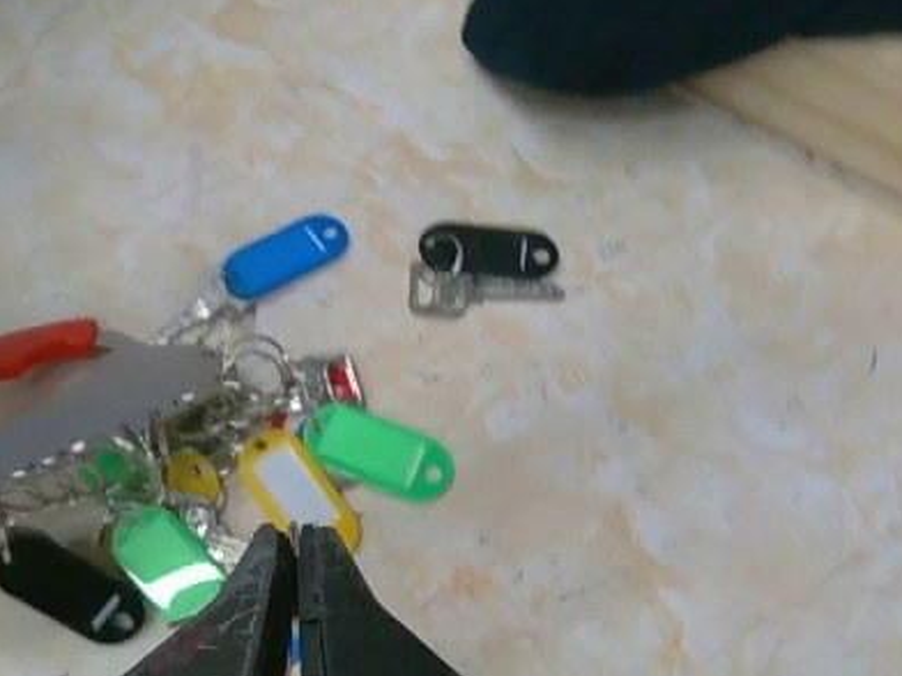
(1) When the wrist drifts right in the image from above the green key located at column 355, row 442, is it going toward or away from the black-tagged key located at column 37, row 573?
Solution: away from
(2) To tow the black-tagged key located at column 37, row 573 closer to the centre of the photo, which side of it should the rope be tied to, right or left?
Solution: right
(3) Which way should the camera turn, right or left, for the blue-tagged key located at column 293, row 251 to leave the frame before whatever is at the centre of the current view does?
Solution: right
